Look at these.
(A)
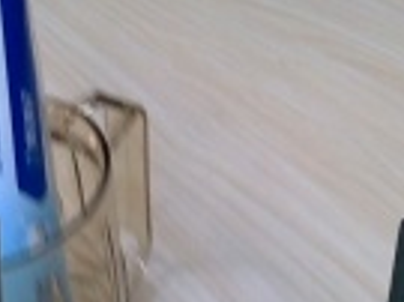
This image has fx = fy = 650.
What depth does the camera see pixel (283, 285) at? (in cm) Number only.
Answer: 27.5
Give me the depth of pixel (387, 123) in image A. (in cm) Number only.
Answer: 35.1
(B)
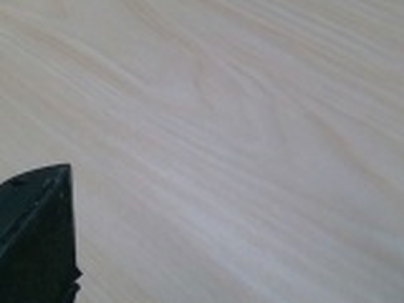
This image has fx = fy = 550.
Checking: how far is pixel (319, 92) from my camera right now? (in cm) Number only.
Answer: 22.7
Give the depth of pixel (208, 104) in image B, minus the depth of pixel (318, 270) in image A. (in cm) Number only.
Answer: -5.2
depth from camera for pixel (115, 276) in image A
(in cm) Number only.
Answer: 20.3
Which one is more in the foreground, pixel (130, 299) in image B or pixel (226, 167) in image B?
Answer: pixel (130, 299) in image B
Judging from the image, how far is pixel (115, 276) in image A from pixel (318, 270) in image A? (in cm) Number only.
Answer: 11.0
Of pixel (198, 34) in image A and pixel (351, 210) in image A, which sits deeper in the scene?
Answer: pixel (198, 34) in image A
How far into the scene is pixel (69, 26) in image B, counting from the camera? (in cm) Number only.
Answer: 27.1
